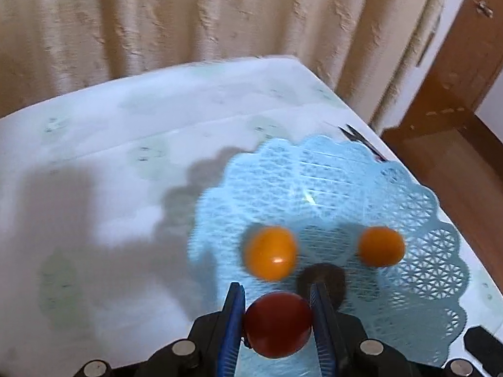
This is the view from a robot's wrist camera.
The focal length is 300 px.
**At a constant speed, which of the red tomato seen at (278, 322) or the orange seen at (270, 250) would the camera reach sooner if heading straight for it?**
the red tomato

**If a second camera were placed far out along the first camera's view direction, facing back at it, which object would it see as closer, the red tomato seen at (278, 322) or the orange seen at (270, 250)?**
the orange

